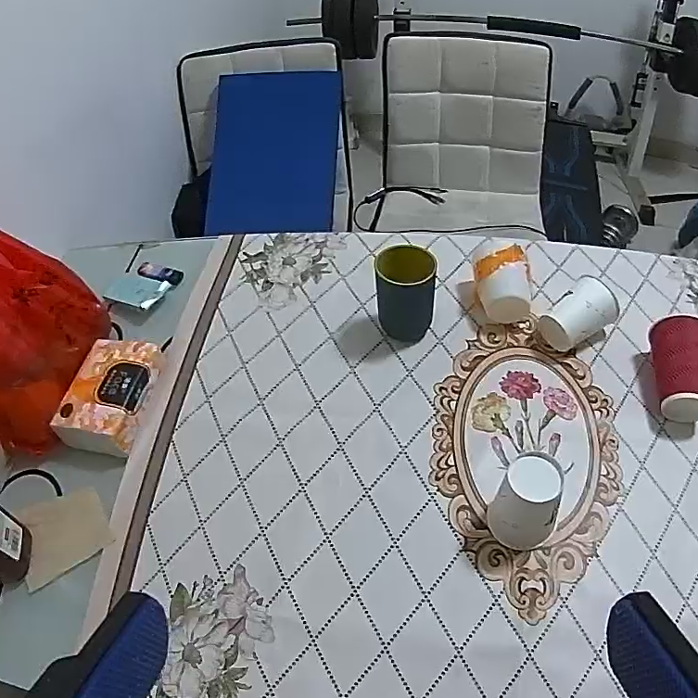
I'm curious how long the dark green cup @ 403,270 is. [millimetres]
113
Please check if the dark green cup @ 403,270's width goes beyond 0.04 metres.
yes
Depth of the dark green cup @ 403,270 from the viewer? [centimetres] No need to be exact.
64
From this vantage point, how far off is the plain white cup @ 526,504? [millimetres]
462
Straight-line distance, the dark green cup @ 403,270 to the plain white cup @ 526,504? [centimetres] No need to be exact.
32
